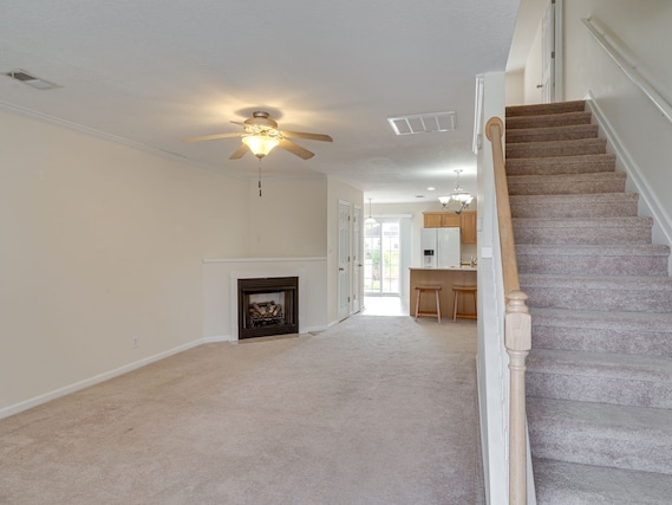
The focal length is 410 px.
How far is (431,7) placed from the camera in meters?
1.93

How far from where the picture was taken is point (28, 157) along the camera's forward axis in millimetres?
3392

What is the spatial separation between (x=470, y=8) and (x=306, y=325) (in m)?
5.11

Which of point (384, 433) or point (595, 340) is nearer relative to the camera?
point (595, 340)

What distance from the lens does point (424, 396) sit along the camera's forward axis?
3550 millimetres

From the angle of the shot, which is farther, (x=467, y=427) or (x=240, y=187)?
(x=240, y=187)

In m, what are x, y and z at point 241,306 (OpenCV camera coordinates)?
(-1.35, 0.78, 5.80)

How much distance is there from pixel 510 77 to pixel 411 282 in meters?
4.28

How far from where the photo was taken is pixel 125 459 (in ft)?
8.33

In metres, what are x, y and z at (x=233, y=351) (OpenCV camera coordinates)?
(-1.30, 1.26, 5.15)

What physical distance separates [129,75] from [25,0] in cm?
80

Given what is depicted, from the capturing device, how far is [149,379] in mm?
4086

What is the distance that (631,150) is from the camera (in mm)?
3028

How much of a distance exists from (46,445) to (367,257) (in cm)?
885

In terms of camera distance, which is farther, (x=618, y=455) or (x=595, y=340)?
(x=595, y=340)

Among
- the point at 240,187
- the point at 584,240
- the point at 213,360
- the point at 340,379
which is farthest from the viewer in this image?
the point at 240,187

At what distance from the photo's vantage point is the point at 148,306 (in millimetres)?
4628

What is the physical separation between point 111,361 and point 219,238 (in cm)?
229

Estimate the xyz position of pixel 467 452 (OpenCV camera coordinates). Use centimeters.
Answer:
(84, 128, 258)

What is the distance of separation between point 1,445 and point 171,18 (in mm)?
2928

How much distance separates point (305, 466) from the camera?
2.46 m

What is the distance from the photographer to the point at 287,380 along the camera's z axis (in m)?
4.03

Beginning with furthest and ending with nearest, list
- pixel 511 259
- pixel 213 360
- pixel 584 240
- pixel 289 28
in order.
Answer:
pixel 213 360 > pixel 584 240 > pixel 289 28 > pixel 511 259
